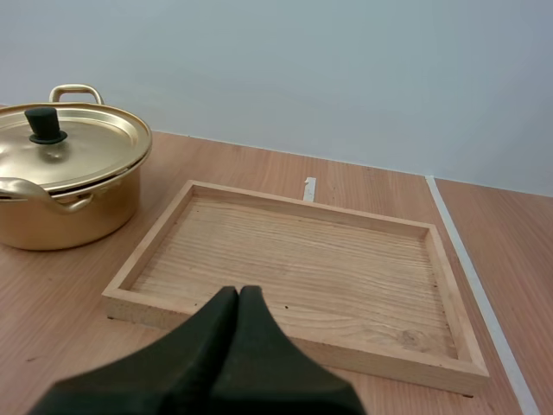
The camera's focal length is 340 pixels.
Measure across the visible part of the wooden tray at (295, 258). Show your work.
True size ≈ 26.0 cm
Edges: (140, 242), (466, 314)
Size in the image = √((466 − 140)² + (314 − 242)²) = 334 px
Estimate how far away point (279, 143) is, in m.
0.479
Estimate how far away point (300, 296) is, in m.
0.267
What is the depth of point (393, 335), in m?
0.245
